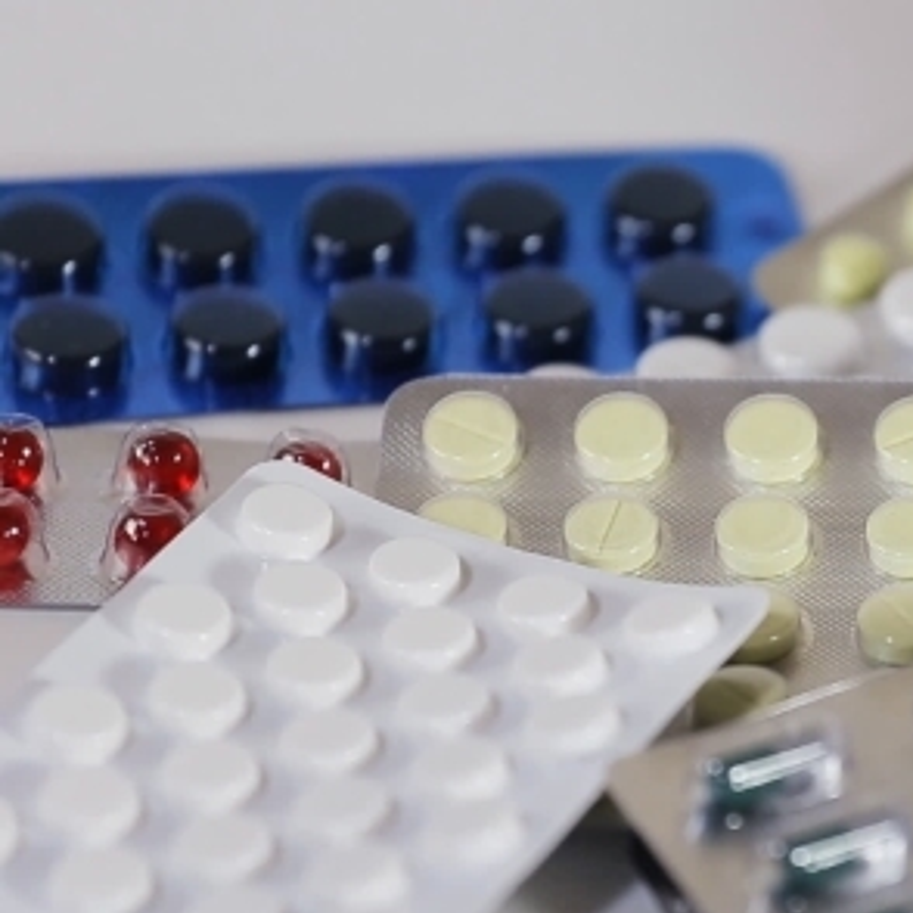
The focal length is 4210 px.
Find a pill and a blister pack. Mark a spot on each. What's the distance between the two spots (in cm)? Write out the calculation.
Pill: pixel (836, 861), depth ~ 38.9 cm
Blister pack: pixel (843, 507), depth ~ 43.5 cm
Difference across the image ~ 3.3 cm
Depth difference = 43.5 - 38.9 = 4.6 cm
Total distance = sqrt(difference across the image**2 + depth difference**2) = sqrt(3.3**2 + 4.6**2) = 5.7 cm
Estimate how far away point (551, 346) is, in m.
0.484
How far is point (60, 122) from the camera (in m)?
0.516
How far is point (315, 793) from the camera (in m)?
0.397
